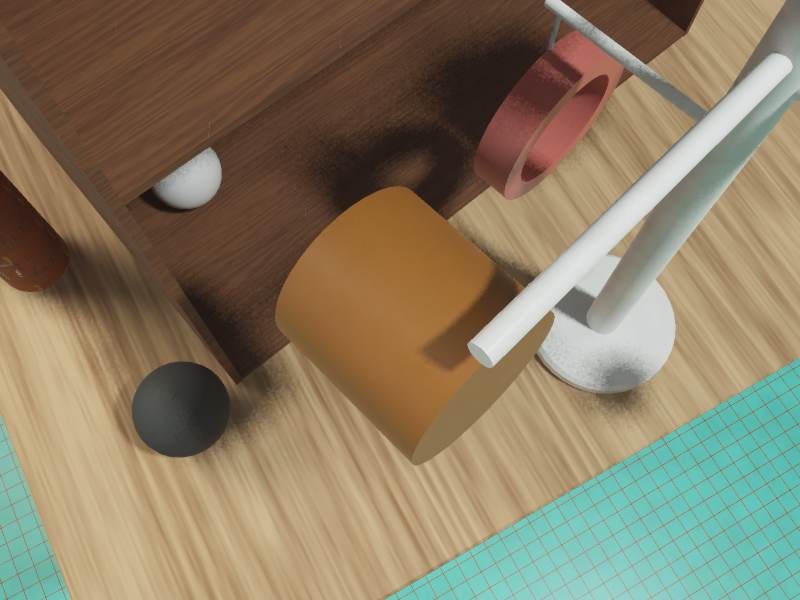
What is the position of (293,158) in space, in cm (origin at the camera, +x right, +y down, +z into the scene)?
(-8.8, -11.7, 67.2)

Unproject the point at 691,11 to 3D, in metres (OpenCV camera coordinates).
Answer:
(0.250, -0.247, 0.697)

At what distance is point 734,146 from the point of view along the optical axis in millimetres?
364

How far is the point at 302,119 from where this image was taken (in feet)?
2.249

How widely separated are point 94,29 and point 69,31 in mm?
11

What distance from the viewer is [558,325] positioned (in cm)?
61.2

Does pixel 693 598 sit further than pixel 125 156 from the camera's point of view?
Yes

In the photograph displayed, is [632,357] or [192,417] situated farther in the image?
[632,357]

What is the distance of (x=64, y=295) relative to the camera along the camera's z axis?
635mm

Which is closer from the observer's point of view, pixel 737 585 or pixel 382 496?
pixel 382 496

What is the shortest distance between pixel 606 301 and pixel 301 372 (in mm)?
229

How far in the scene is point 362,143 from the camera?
0.677 meters

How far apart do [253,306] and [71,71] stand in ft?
0.933

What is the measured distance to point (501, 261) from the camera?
0.646 m

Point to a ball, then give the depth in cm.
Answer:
[181,409], 53.7 cm

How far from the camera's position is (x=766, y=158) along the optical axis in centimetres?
68.0

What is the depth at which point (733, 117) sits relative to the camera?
297 millimetres

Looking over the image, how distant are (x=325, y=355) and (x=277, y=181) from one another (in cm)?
38.0
